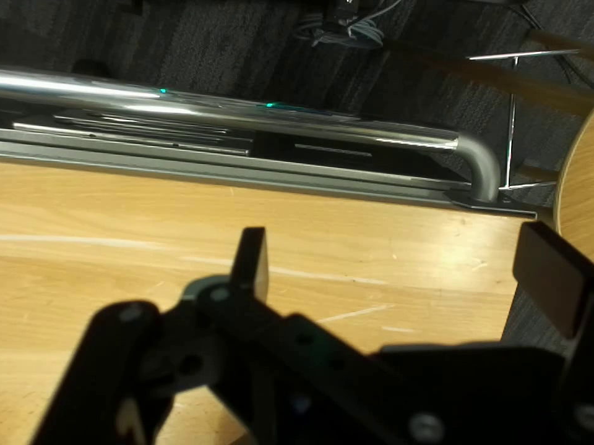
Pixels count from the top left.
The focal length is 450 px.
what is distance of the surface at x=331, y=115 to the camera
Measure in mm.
379 millimeters from the camera.
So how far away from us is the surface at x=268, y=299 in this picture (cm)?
Estimated at 11.0 centimeters.
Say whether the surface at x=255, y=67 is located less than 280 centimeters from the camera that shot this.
Yes.
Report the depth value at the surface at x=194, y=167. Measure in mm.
The camera is 361 millimeters from the surface at x=194, y=167.
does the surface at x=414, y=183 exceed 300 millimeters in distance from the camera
Yes.
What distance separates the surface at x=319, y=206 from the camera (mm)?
Somewhere near 363 millimeters.
